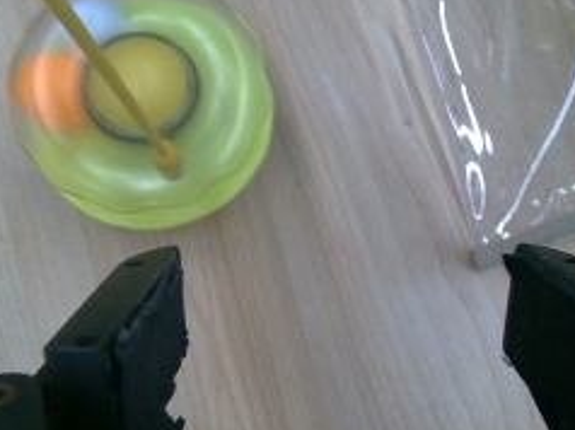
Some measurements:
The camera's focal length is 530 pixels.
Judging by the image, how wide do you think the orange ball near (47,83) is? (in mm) 21 mm
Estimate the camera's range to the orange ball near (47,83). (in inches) 6.7 in
